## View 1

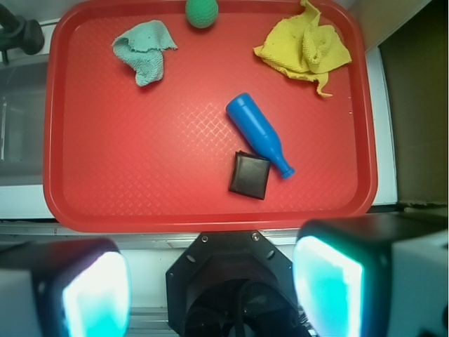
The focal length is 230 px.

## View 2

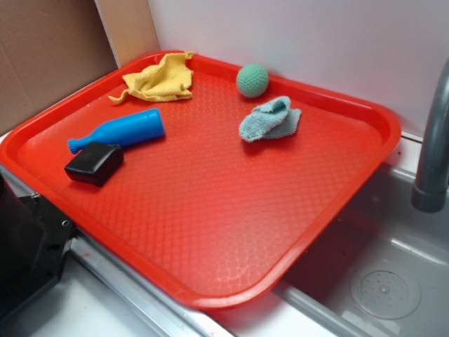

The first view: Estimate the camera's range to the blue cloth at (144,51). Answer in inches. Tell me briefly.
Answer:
The camera is 10.4 in from the blue cloth at (144,51).
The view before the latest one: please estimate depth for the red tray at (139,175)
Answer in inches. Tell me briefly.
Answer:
I'd say 11.1 in.
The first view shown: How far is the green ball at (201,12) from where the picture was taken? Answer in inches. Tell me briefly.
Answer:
It's 10.5 in away.
